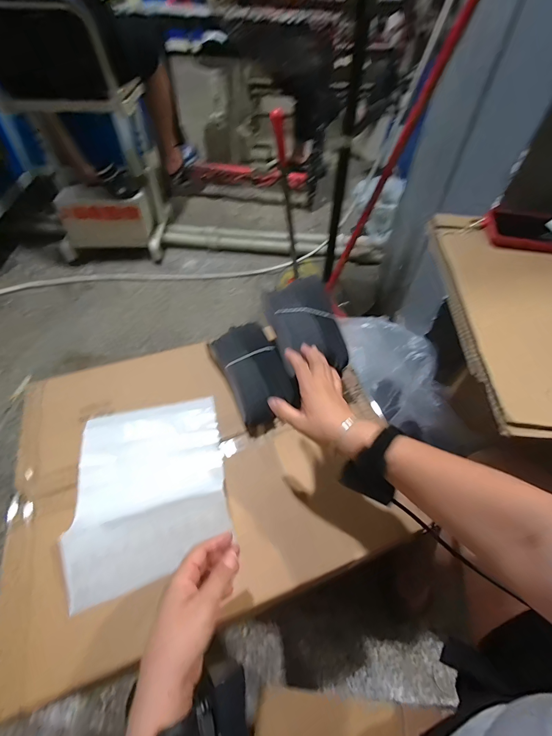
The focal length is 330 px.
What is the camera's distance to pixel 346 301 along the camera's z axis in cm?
131.8

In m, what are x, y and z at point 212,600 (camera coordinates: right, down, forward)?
(-0.056, 0.206, 0.289)

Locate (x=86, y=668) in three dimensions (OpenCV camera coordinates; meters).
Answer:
(-0.221, 0.351, 0.380)

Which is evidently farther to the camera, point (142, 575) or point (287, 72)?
point (287, 72)

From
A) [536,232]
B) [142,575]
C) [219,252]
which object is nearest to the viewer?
[142,575]

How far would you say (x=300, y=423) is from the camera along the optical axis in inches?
16.09

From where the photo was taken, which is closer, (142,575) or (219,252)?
(142,575)

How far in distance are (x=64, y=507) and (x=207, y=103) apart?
2413 mm

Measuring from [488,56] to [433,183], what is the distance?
275mm

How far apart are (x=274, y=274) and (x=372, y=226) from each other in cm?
52.1

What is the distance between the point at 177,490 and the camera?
18.95 inches

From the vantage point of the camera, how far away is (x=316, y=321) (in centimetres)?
54.7

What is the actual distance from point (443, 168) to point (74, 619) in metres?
1.183

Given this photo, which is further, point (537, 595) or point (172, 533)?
point (172, 533)

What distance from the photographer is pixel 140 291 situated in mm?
1344

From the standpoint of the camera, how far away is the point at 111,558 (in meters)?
0.420

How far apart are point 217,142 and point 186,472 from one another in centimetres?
221.8

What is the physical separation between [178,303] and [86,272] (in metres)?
0.459

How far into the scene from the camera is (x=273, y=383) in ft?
1.841

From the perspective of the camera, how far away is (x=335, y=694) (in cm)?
61.2

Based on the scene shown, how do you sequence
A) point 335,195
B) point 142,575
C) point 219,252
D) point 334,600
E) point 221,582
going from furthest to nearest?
point 219,252, point 335,195, point 334,600, point 142,575, point 221,582

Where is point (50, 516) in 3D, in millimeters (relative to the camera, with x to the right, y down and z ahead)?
(-331, 218, 476)

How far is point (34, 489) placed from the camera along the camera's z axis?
50.0cm
